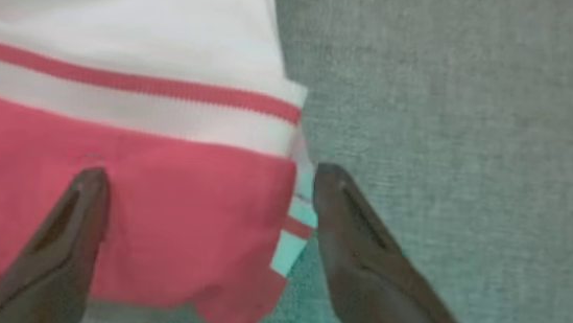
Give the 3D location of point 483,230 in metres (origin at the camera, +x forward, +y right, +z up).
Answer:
(0.135, 0.047, -0.017)

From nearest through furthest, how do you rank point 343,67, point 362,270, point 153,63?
1. point 362,270
2. point 153,63
3. point 343,67

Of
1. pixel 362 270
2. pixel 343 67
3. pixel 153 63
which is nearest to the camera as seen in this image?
pixel 362 270

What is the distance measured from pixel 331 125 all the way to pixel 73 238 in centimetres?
7.0

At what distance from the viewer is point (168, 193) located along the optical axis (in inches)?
3.99

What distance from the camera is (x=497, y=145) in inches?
5.46

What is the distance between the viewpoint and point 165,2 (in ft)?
0.36

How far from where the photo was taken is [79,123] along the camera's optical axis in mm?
104

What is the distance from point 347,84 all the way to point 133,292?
0.07 meters

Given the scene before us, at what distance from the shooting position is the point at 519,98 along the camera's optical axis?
14.2cm

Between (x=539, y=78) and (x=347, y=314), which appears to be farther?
(x=539, y=78)

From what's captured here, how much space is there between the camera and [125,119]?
4.11 inches

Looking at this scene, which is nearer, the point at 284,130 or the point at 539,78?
the point at 284,130

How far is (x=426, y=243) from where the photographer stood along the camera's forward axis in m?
0.13

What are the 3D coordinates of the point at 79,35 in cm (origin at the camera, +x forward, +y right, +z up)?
(10.4, -4.4, 2.7)

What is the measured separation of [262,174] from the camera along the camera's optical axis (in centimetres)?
10.2

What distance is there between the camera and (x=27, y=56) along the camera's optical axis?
0.10 m

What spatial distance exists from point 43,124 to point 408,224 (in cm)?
8.8

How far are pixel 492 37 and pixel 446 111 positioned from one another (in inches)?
0.97

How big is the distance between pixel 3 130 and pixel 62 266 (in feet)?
0.14

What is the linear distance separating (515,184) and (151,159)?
9.1 cm

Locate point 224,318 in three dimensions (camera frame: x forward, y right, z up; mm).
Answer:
(109, -13, -33)
